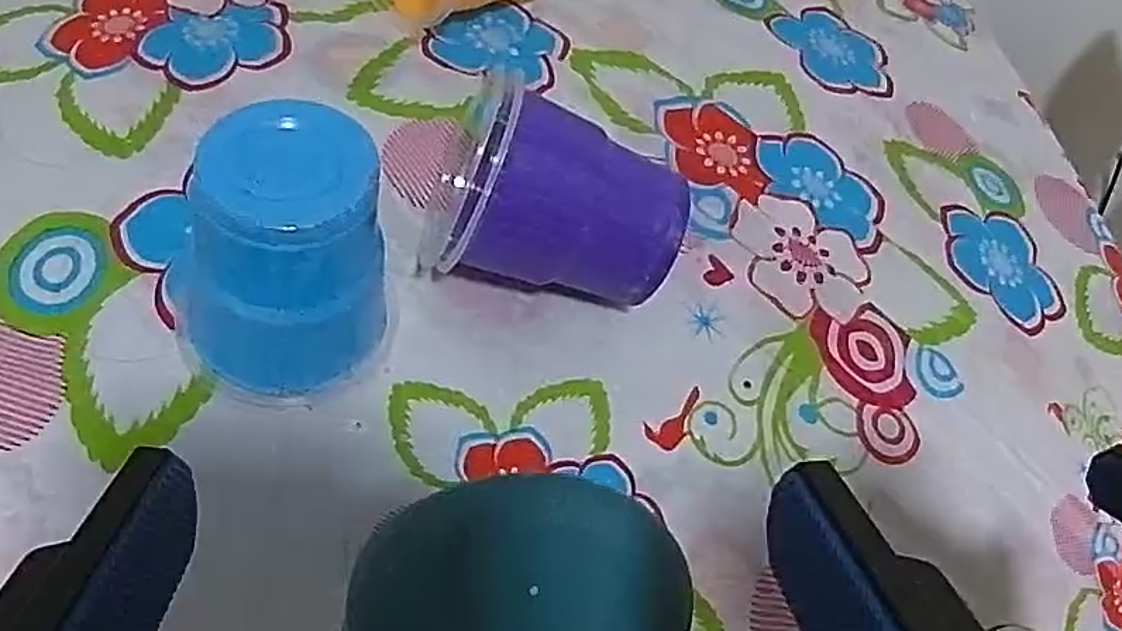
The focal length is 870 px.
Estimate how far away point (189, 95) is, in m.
0.37
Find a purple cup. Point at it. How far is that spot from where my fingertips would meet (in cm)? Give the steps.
Where the fingertips would meet: pixel (471, 453), depth ≈ 13.1 cm
Purple cup: pixel (540, 202), depth ≈ 28.4 cm
Forward = object depth - fingertip depth = 28.4 - 13.1 = 15.3 cm
Right of the fingertips ≈ 2.2 cm
Down from the fingertips ≈ -4.3 cm
Total distance = √(forward² + right² + down²) = √(15.3² + 2.2² + (-4.3)²) = 16.0 cm
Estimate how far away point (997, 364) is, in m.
0.34
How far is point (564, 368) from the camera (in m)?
0.31
